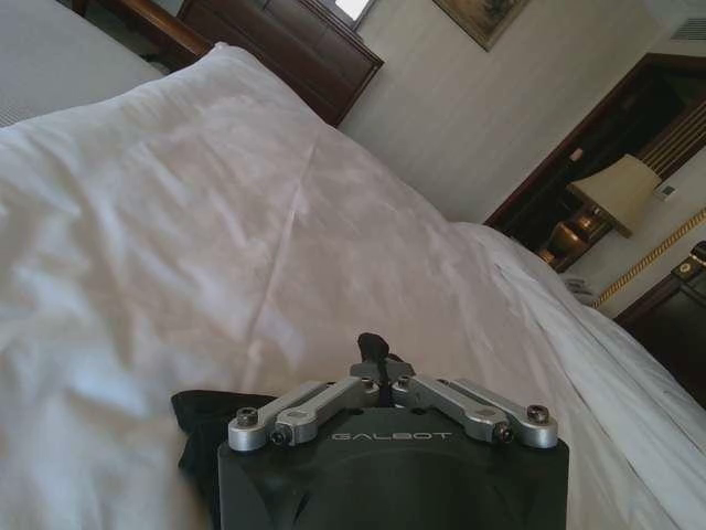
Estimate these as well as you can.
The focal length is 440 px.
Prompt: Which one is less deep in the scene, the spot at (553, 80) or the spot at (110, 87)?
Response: spot at (110, 87)

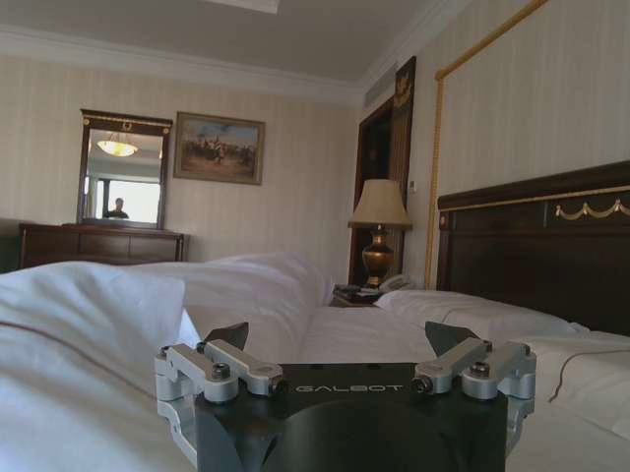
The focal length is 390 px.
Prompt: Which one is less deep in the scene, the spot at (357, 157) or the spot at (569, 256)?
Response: spot at (569, 256)

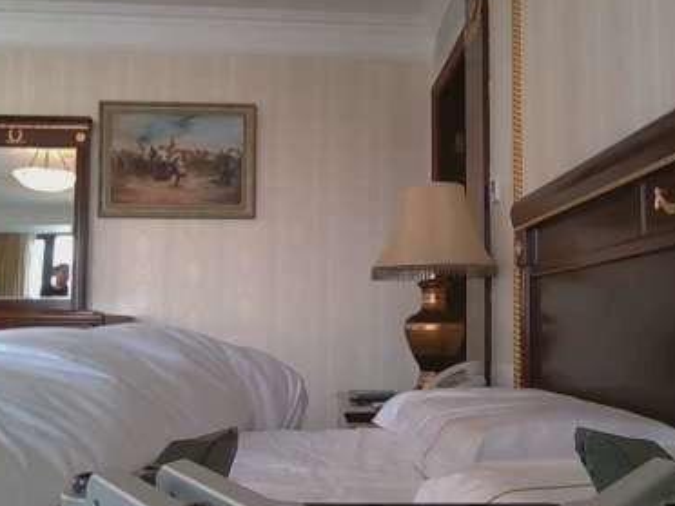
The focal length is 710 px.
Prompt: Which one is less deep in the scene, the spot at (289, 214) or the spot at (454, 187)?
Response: spot at (454, 187)

